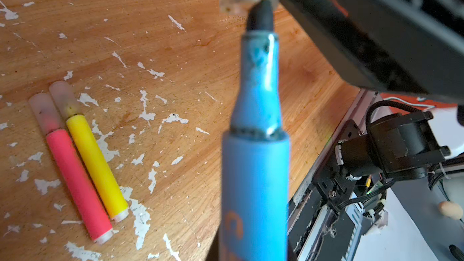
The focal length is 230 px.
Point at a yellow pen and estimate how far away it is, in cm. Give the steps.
Location: (100, 173)
Endpoints: (56, 81), (122, 219)
Size in the image = √((122 − 56)² + (219 − 81)²) = 153 px
Actual size ≈ 13.5 cm
Depth = focal length × actual size / size in the image = 230 × 13.5 / 153 = 20.3 cm
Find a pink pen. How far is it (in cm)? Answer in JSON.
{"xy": [58, 139], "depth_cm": 19.6}
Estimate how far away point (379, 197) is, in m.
0.43
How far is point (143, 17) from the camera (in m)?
0.31
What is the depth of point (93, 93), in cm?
23.7
